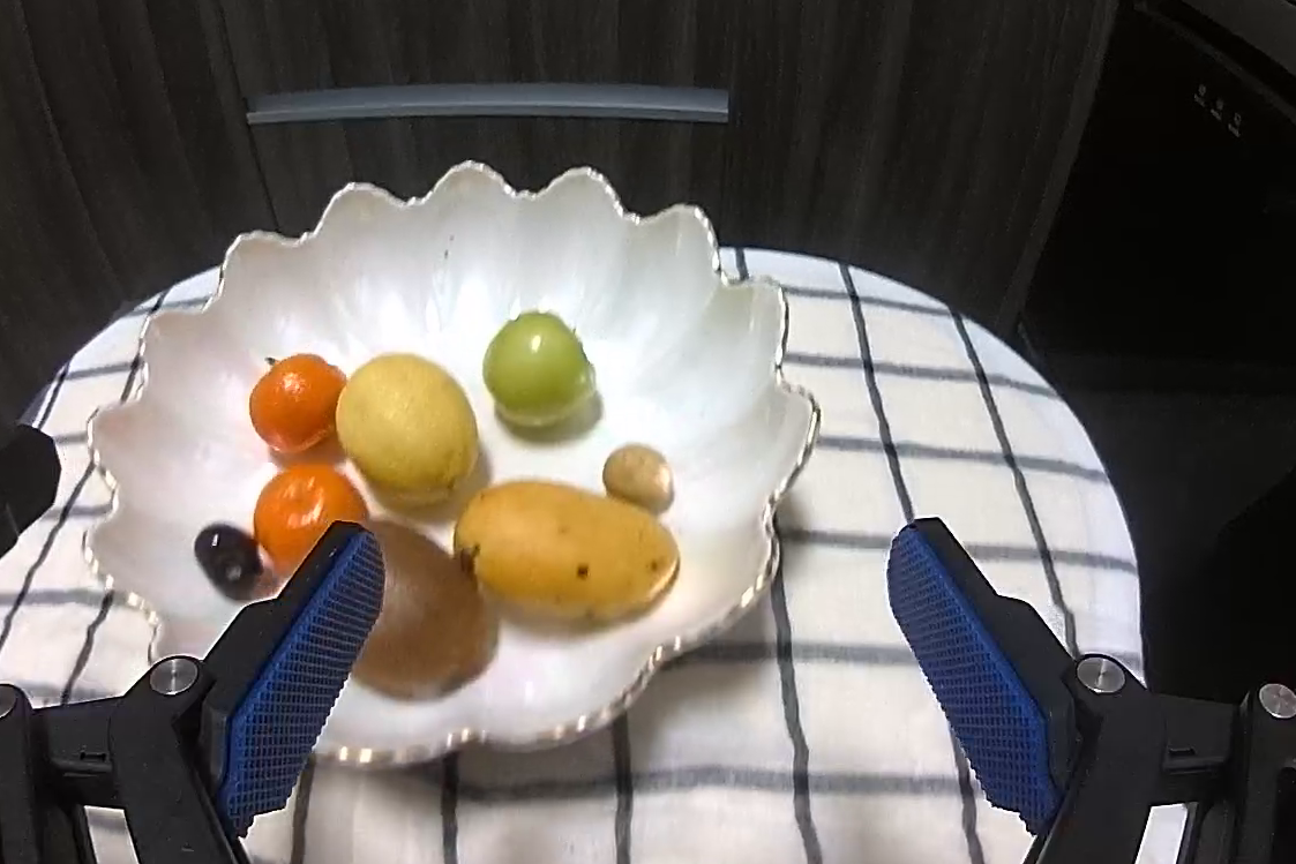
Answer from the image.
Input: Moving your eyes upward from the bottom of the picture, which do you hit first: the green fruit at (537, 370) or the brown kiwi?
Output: the brown kiwi
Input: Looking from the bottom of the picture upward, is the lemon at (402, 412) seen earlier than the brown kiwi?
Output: no
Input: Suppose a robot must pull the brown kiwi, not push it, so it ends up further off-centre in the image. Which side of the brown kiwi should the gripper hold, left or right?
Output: left
